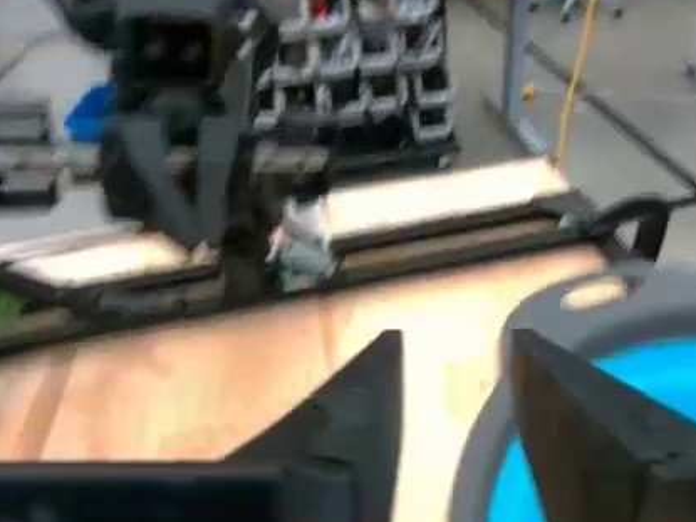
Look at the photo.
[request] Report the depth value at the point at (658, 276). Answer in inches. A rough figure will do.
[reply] ~8 in
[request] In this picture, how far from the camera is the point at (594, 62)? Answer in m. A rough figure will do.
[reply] ~3.02 m
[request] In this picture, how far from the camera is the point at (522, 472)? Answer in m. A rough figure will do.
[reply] ~0.17 m
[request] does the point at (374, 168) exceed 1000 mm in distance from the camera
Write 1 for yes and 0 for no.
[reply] 1
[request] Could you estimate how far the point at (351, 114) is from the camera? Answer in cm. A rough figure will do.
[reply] ~219 cm
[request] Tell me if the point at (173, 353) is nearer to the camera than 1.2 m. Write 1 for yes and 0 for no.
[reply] 1
